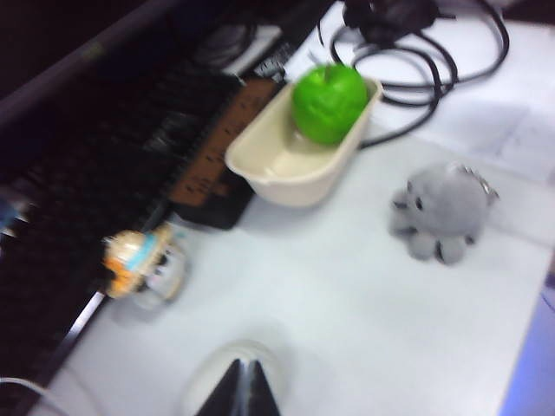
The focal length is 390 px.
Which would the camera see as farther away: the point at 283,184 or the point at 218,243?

The point at 218,243

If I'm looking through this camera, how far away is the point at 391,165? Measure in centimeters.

40.6 cm

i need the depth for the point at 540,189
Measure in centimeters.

35.0 cm

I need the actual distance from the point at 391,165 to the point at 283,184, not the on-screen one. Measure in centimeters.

13.5 cm

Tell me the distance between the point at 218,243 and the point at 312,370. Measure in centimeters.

15.6 cm

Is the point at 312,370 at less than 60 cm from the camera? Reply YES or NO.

YES

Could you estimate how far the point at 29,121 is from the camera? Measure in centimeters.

48.7 cm

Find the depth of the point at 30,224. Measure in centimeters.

39.9 cm

